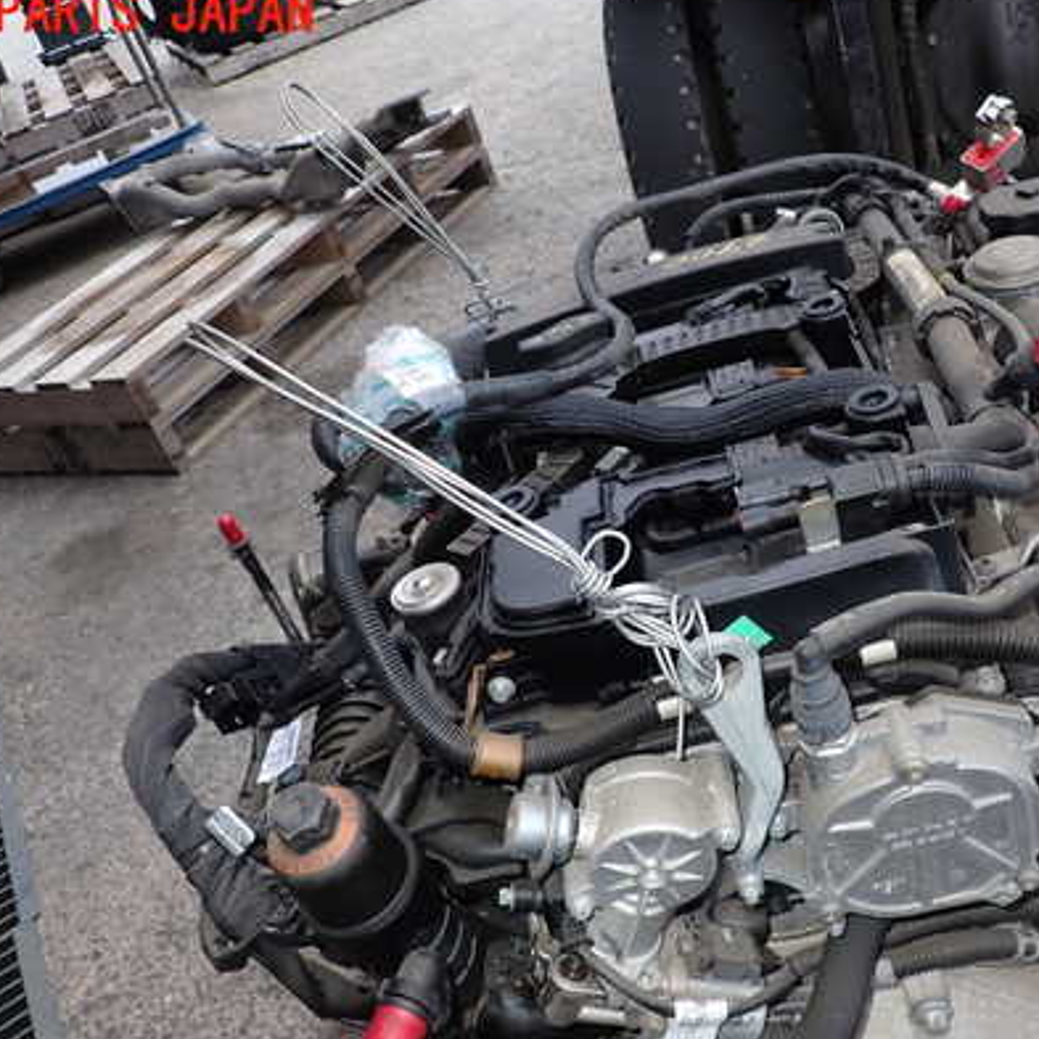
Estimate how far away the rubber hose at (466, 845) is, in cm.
58.8
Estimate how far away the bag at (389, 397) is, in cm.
70.0
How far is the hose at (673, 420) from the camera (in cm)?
64.6
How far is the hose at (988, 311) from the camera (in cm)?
77.4
